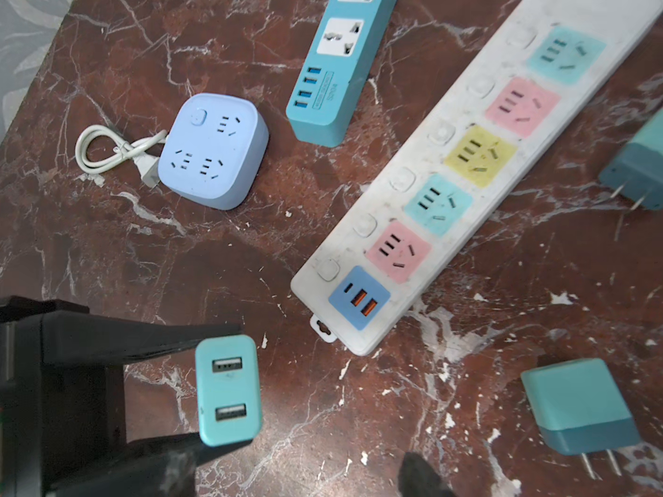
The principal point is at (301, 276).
Could you work out the 3D offset from the gripper's fingertips to the teal plug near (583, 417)? Three numbers please, in centimeters, along the camera axes: x right, y down, z forward. (17.2, 2.2, 9.3)
